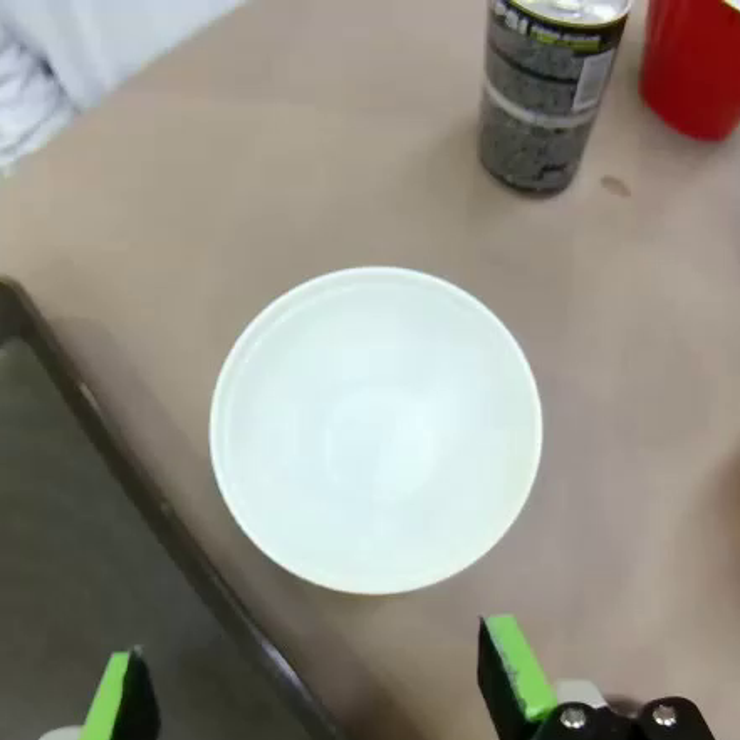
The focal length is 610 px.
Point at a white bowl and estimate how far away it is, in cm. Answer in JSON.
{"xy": [376, 411], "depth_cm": 23.2}
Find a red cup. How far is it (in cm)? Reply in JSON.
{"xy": [715, 62], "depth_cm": 19.2}
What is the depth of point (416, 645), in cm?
22.5
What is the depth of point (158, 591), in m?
0.243
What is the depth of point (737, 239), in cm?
23.9
